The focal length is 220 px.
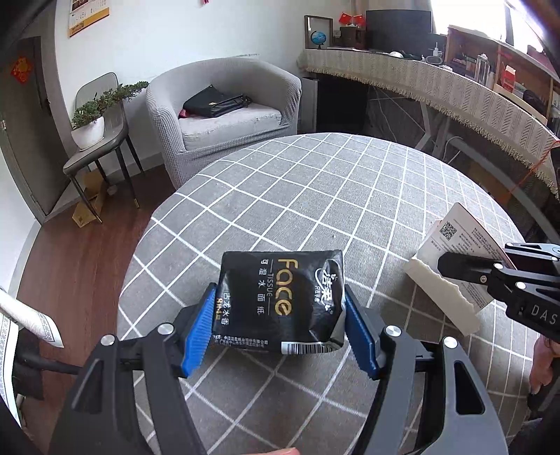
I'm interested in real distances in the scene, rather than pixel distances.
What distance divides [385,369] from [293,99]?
3.517 feet

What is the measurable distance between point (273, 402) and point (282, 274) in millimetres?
76

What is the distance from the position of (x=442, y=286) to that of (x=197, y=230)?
0.199 meters

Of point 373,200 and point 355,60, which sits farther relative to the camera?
point 355,60

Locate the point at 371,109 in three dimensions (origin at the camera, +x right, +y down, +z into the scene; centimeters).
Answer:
(73.0, -96.0, 136.7)

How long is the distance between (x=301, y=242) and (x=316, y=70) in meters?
1.505

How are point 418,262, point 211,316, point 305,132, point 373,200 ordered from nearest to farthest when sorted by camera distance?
point 211,316 < point 418,262 < point 373,200 < point 305,132

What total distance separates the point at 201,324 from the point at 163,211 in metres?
0.155

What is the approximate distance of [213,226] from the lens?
7.31 inches

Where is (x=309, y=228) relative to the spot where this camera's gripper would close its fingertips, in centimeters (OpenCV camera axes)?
(2.6, -3.8, 5.1)

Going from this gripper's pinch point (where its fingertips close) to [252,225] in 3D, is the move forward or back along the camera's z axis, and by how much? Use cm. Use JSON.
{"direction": "forward", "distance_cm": 5.6}

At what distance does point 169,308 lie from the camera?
0.133 metres

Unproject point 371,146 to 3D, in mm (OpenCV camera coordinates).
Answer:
(145, -133, 296)

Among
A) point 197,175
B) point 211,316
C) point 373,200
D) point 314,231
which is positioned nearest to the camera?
point 211,316

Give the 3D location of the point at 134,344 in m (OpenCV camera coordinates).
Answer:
(-0.059, 0.046, 0.065)

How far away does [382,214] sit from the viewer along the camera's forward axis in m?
0.191

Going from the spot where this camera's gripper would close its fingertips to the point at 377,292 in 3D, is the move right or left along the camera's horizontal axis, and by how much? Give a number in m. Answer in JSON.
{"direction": "right", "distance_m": 0.071}

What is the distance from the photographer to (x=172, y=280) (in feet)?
0.488

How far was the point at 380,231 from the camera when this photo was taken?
6.95 inches

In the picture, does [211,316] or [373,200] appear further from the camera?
[373,200]

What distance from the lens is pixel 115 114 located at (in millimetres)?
881

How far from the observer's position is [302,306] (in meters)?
0.102

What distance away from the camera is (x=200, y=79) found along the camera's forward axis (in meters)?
1.007

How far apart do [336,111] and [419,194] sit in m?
1.413

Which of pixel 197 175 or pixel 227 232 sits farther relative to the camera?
pixel 197 175

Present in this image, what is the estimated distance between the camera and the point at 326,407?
0.292 feet

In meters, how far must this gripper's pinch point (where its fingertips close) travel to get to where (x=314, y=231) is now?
0.068
